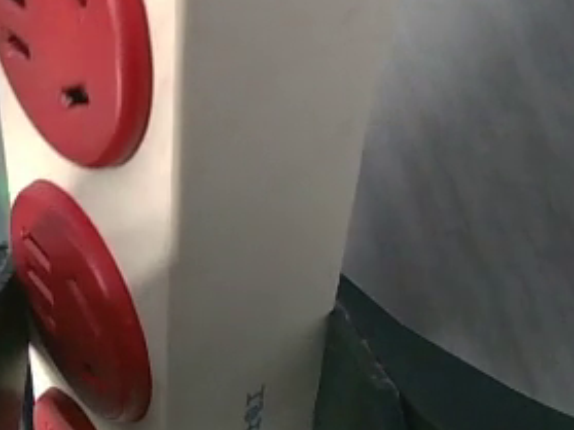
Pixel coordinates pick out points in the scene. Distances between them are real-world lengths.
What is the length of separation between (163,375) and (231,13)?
46 millimetres

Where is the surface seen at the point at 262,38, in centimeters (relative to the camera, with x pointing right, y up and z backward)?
(-0.2, 1.7, -7.5)

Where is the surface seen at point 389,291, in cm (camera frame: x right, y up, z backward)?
(1.9, -1.5, -16.2)

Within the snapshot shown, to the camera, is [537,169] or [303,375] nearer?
[303,375]

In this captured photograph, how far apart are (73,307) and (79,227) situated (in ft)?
0.048

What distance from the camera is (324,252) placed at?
10.2cm

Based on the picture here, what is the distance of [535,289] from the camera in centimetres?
14.0

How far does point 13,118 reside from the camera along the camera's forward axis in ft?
0.352

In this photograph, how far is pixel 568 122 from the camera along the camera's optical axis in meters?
0.133

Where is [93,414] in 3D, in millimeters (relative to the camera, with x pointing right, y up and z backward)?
(-30, -30, -122)

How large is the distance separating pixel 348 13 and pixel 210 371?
47mm

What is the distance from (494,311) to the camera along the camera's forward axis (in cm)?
14.6

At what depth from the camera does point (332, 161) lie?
0.303ft

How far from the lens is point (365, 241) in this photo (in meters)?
0.165

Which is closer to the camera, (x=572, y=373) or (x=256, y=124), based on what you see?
(x=256, y=124)

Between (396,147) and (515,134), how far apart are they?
2.5cm

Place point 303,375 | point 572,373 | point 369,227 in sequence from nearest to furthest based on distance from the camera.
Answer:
point 303,375, point 572,373, point 369,227

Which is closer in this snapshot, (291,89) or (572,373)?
(291,89)

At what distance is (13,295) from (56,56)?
0.054m

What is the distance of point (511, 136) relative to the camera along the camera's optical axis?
140 mm

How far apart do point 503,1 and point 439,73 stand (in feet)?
0.055

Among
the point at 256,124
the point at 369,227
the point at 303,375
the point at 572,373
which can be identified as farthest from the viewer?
the point at 369,227

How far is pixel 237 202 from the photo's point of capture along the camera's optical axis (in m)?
0.086
